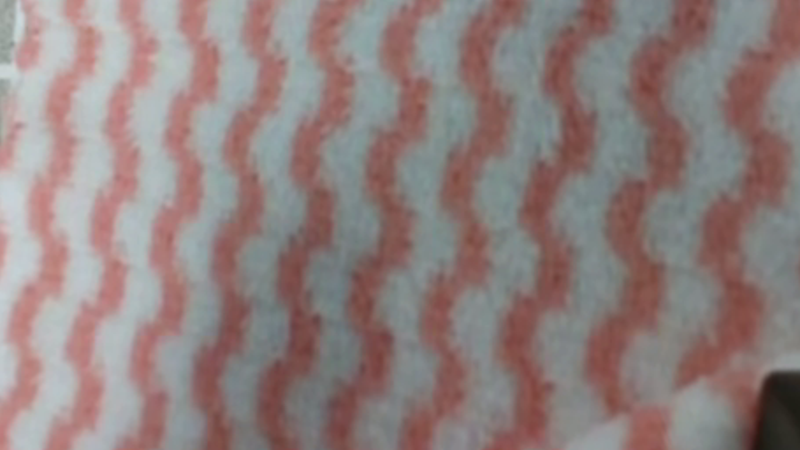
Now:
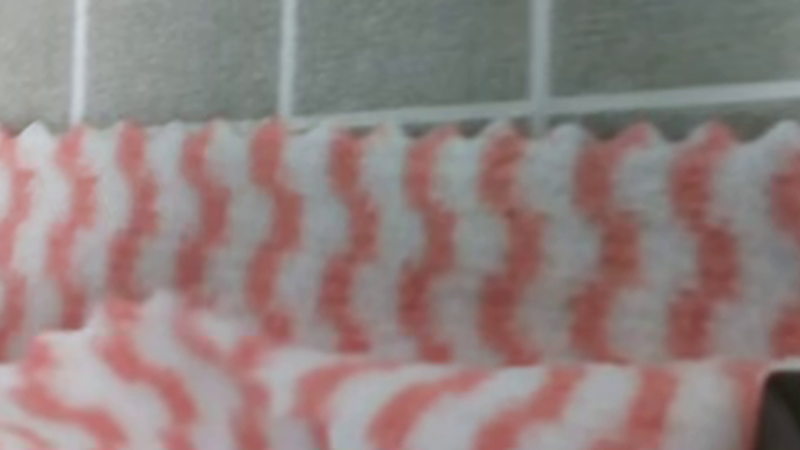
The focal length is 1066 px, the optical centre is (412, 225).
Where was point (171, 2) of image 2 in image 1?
out of view
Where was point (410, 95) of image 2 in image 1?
out of view
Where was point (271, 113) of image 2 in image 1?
out of view
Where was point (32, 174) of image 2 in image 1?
out of view
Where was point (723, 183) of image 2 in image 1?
out of view
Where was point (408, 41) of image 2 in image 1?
out of view
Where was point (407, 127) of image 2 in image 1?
out of view
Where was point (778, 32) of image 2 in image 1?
out of view
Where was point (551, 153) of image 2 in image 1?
out of view
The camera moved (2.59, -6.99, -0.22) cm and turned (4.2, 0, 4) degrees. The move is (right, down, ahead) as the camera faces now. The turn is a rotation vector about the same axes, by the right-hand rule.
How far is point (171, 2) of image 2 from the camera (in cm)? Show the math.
In image 1: out of view, so can't triangulate
Depth ~ 20.1 cm
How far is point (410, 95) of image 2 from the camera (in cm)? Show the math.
In image 1: out of view, so can't triangulate
Depth ~ 18.0 cm
